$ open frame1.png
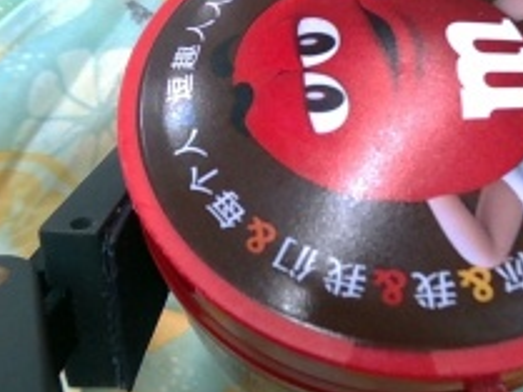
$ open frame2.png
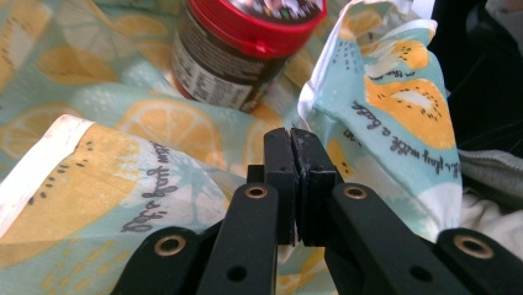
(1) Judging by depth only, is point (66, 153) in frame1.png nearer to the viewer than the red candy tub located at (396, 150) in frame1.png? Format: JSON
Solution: {"answer": false}
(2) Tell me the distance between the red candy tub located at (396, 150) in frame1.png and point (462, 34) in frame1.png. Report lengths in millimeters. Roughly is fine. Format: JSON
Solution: {"answer_mm": 19}
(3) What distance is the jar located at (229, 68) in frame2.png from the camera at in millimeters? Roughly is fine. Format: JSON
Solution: {"answer_mm": 125}
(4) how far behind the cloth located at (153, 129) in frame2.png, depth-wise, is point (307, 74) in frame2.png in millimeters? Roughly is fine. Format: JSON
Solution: {"answer_mm": 58}
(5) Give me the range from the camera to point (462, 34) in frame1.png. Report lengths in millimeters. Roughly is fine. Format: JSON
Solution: {"answer_mm": 64}
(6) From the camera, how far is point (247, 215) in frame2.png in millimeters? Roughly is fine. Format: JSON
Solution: {"answer_mm": 64}
